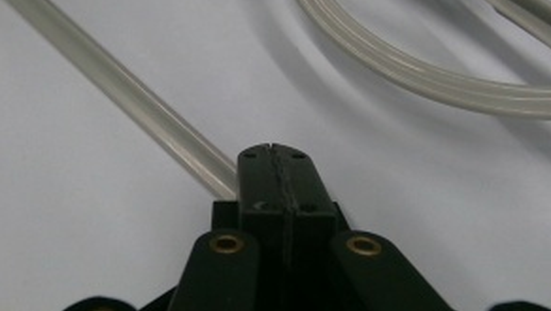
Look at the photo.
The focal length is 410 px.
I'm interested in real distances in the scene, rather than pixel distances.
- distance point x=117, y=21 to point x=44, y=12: 30 mm.
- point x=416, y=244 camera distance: 113 mm.
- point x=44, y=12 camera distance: 151 mm.
